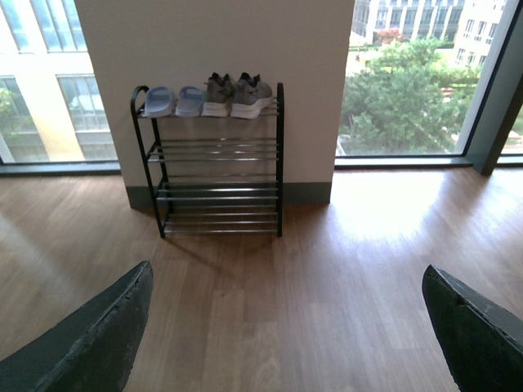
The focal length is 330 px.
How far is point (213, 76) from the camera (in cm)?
106.4
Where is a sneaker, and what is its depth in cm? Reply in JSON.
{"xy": [253, 95], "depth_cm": 106.7}
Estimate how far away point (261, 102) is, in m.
1.104
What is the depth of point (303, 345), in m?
0.899
